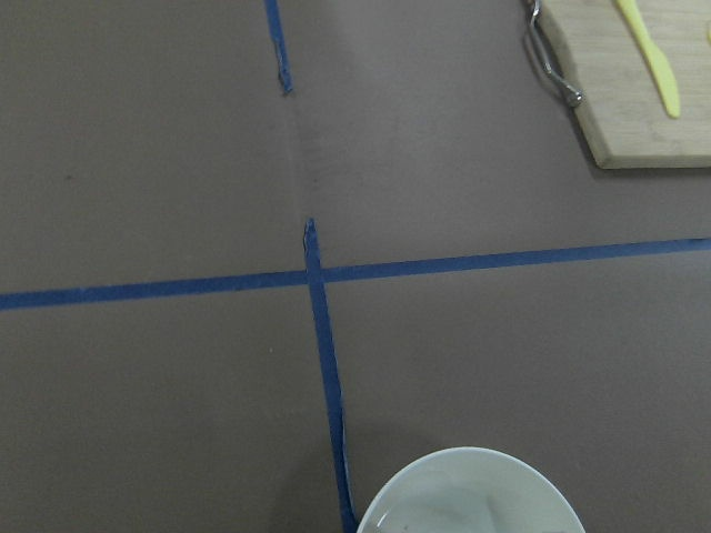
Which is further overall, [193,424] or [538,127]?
[538,127]

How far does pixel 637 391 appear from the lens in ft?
1.086

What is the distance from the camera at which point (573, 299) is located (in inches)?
13.72

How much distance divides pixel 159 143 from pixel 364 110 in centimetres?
14.4

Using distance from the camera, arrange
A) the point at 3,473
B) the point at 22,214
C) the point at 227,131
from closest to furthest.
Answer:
the point at 3,473 → the point at 22,214 → the point at 227,131

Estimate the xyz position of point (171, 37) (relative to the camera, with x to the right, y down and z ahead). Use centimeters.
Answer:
(-13.1, -16.5, 36.6)

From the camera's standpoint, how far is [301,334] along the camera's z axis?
302 millimetres

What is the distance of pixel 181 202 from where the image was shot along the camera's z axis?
31.8 cm

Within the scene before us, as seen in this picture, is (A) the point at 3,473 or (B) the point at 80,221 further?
(B) the point at 80,221

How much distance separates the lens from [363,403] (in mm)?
294

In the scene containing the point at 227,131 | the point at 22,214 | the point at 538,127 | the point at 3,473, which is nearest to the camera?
the point at 3,473

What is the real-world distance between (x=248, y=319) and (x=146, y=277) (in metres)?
0.063

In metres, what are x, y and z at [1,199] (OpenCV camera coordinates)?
(-0.204, -0.041, 0.296)

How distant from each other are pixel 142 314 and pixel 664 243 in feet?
1.192

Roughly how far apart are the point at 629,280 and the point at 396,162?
0.603ft

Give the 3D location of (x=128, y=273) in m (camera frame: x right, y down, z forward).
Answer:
(-0.130, 0.002, 0.294)

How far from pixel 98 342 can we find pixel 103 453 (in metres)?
0.058

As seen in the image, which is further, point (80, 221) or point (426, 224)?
point (426, 224)

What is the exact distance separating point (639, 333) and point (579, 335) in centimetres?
4.6

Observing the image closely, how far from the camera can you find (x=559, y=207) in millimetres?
377

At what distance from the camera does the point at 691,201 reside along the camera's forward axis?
40.4cm

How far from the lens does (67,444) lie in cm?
25.5

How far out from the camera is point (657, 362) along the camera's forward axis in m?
0.342
